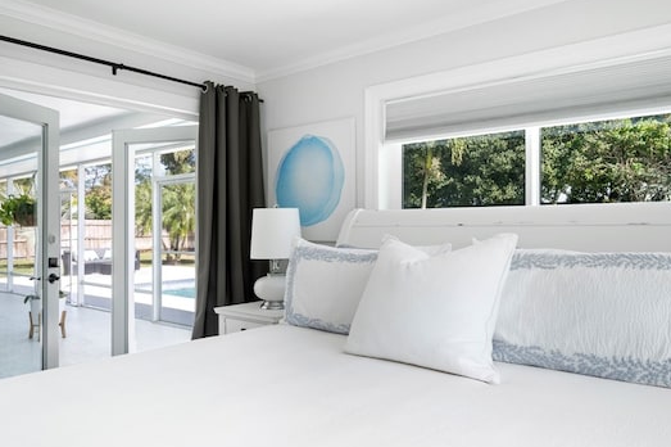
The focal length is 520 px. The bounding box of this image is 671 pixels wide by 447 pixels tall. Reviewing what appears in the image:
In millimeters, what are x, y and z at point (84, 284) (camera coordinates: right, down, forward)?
(-3784, 921, 7910)

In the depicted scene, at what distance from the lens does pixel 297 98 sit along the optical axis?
146 inches

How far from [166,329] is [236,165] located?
2.54m

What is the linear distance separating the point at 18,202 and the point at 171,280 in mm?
2438

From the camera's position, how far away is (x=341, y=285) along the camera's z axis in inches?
86.4

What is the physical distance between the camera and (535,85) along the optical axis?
105 inches

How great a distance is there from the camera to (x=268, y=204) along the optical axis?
3.88 metres

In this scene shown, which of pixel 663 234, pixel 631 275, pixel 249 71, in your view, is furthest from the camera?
pixel 249 71

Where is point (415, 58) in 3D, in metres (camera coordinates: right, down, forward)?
(0.47, -0.98, 3.10)

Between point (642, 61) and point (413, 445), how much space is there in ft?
7.14

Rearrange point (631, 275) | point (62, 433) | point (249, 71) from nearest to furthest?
point (62, 433), point (631, 275), point (249, 71)

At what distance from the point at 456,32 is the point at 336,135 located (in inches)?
38.6

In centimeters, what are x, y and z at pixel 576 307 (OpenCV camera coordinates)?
(76, 26, 161)

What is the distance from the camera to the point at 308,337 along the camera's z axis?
2143mm

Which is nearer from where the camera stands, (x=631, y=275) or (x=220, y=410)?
(x=220, y=410)

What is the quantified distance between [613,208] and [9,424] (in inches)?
86.9

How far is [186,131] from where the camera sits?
12.4 feet

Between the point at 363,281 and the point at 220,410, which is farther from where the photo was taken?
the point at 363,281

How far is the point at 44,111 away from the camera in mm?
3170

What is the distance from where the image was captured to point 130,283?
13.0 feet

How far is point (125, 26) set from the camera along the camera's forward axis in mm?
3104

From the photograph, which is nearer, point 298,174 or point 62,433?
point 62,433

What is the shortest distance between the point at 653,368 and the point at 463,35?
6.75 feet
